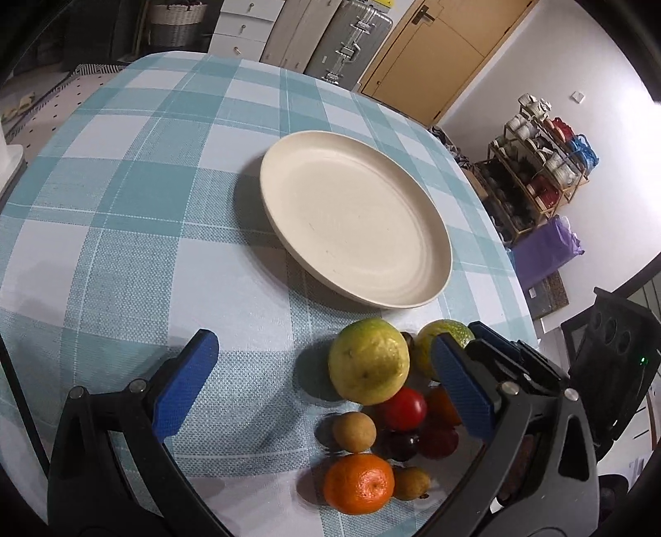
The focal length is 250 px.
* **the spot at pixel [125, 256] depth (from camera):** 12.6 cm
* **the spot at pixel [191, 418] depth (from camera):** 10.2 cm
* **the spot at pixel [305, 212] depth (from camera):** 20.6 cm
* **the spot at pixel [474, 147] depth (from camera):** 183.3 cm
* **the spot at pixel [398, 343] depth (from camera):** 13.0 cm
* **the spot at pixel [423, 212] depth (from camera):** 27.1 cm
